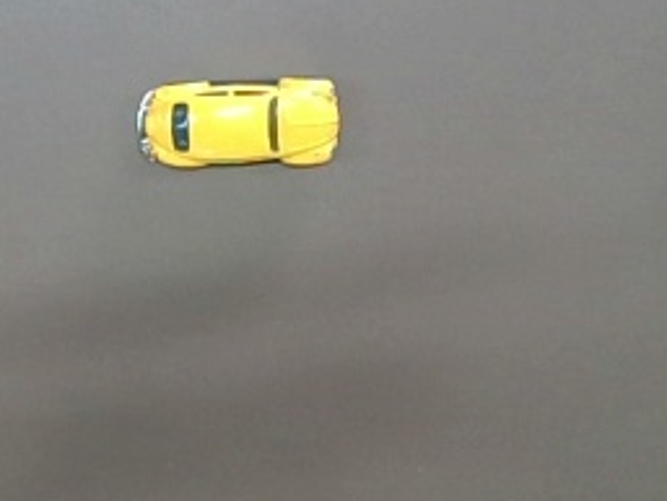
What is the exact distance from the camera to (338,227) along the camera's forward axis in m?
0.582

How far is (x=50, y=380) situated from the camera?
57.8cm

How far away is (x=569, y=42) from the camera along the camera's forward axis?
1.900 ft

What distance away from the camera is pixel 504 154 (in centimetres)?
58.7

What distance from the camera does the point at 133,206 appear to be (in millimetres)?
561

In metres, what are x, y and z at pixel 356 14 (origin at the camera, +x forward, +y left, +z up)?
(0.560, -0.012, 0.132)

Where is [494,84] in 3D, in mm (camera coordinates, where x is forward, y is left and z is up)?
(578, -89, 95)

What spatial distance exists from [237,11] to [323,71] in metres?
0.058

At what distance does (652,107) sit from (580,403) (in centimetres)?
17.9

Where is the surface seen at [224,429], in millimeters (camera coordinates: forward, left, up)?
(601, 66, -105)

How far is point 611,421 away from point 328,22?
0.962 ft

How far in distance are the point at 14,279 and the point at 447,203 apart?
0.825 feet

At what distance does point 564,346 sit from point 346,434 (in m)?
0.139

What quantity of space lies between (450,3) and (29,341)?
30.7 centimetres

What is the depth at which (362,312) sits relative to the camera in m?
0.599

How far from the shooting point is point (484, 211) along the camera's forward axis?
0.593 meters

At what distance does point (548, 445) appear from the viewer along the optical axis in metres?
0.634

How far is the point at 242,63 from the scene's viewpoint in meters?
0.554
